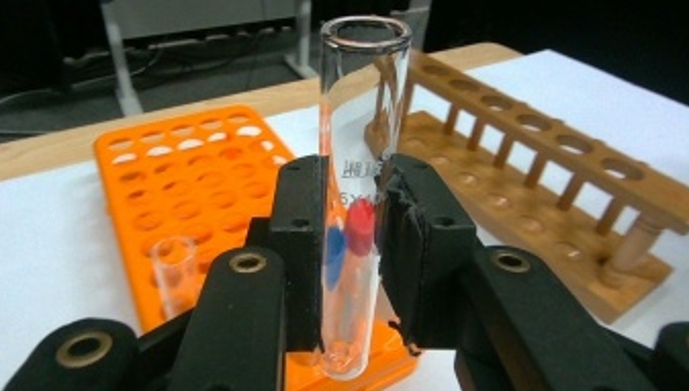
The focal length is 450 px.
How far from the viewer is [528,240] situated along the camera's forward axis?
31.6cm

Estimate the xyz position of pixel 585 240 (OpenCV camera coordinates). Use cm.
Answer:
(16.7, 3.1, 32.2)

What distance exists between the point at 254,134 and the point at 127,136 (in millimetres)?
93

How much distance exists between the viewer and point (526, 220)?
33.4 cm

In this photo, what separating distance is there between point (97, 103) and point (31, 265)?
162.4 cm

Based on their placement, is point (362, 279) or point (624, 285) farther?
point (624, 285)

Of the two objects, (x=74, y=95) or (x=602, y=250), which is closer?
(x=602, y=250)

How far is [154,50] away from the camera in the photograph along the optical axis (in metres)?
1.99

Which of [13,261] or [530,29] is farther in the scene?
[530,29]

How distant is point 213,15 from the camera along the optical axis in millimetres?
1652

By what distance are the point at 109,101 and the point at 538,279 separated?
74.82 inches

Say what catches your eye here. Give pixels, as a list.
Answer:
- clear glass tube [358, 166]

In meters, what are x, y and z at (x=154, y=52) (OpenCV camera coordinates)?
(-0.884, -0.665, 1.974)

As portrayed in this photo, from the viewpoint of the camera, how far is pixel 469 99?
1.053ft

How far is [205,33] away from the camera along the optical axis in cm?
214.0

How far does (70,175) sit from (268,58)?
1.86 meters

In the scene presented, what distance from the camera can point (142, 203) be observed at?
262 millimetres

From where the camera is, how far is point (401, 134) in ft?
1.34
